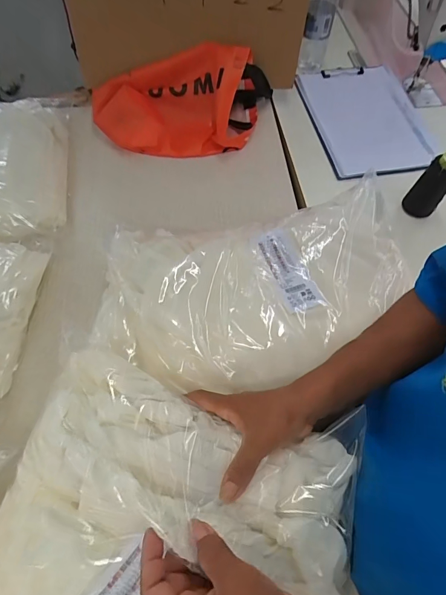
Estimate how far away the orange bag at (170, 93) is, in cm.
67.6
